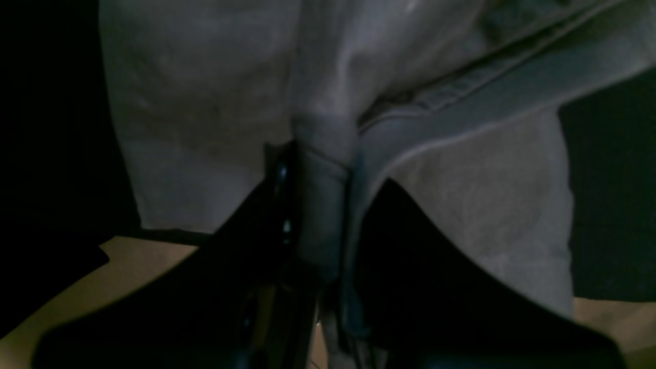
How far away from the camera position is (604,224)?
17.8cm

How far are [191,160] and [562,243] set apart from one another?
233 millimetres

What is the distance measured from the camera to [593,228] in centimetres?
17.9

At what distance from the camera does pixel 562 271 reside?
0.593ft

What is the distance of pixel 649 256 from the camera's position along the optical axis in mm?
183

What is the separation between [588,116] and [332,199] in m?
0.167

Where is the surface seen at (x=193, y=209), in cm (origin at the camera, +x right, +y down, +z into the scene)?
(-8.2, 1.5, 17.2)

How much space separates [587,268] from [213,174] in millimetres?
250

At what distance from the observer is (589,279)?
0.189 m

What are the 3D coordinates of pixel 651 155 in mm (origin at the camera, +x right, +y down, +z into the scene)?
(191, -17, 162)

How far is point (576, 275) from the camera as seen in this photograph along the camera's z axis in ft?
0.610

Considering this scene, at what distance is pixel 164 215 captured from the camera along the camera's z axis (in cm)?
17.3

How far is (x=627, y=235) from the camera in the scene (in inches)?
7.06

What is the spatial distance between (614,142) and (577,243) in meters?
0.066

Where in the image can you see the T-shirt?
[205, 102]
